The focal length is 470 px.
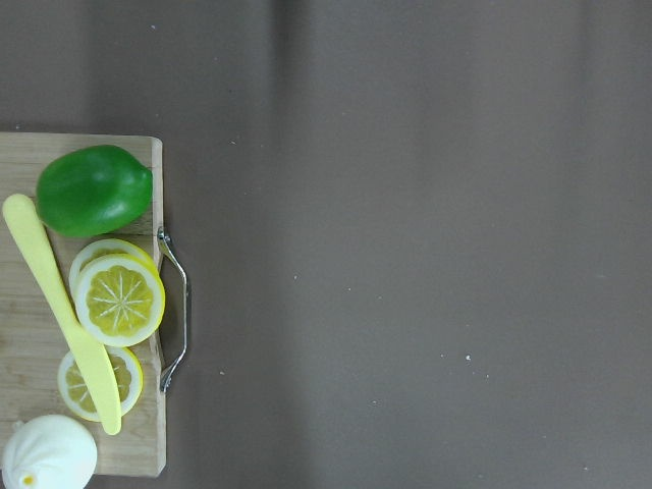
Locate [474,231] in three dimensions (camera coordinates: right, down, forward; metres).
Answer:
(0.102, -0.008, 0.326)

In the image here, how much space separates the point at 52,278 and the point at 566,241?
34.9 cm

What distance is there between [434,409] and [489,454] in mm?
54

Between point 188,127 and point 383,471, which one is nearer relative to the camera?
point 188,127

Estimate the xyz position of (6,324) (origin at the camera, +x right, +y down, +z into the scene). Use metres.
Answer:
(-0.221, 0.056, 0.324)

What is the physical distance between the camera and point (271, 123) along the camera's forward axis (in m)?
0.320

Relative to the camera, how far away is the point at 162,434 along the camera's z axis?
0.339m

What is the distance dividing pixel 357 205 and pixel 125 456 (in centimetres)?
24.2

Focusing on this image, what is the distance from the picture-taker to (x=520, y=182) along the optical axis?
0.321 meters

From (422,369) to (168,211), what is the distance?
0.694 feet

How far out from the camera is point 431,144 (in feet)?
1.048

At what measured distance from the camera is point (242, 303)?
0.335 meters

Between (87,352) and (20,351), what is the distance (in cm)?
5.3

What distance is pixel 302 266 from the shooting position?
13.03 inches

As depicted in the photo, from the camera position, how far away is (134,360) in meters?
0.322

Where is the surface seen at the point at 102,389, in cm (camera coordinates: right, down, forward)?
(-15.3, 10.0, 31.9)

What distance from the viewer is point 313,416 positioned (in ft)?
1.128

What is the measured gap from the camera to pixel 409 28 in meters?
0.311

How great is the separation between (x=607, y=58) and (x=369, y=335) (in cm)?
24.6

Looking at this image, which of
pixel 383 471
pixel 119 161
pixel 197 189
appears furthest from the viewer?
pixel 383 471

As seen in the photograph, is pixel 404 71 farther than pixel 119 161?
Yes

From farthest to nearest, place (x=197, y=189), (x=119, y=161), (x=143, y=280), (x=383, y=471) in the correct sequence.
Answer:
(x=383, y=471), (x=197, y=189), (x=143, y=280), (x=119, y=161)

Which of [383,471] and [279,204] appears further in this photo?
[383,471]
